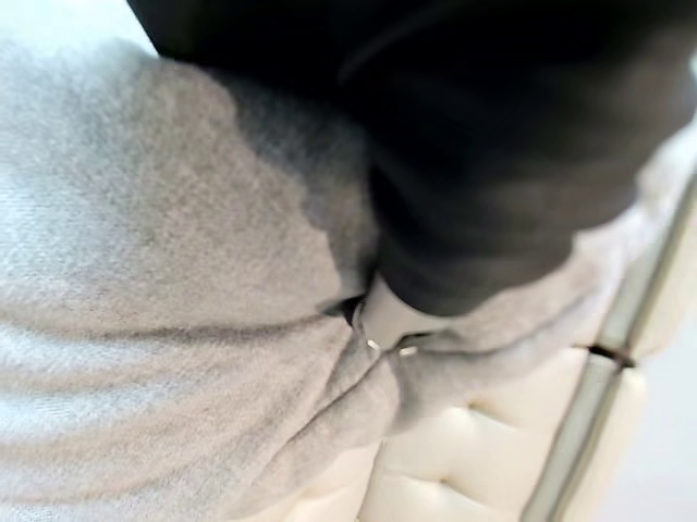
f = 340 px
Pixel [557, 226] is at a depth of 60 mm.
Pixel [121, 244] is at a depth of 78 mm.
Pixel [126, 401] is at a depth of 88 mm.
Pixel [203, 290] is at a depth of 86 mm.
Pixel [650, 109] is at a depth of 45 mm.
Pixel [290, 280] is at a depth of 91 mm.
